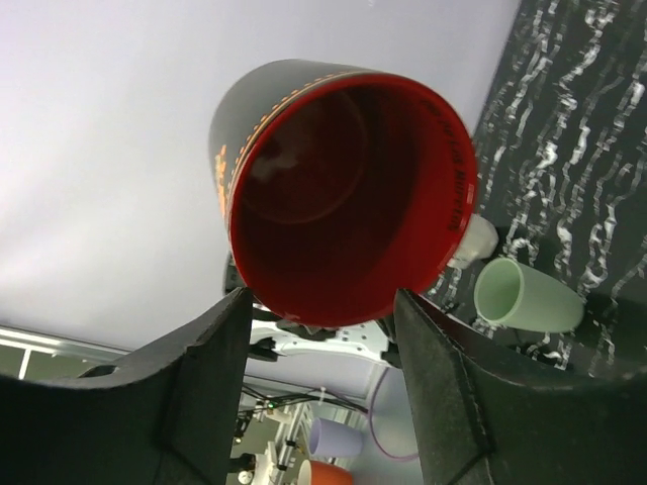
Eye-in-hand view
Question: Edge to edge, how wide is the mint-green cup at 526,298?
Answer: Approximately 7 centimeters

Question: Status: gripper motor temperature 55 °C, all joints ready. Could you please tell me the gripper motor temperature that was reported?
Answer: 55 °C

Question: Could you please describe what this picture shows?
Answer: A robot's wrist camera view shows two dark gripper fingers in front of a large mug with a red interior, with a pale green cup on a dark surface, another robot arm and more cups in the background.

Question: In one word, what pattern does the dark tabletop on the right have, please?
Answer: Marbled

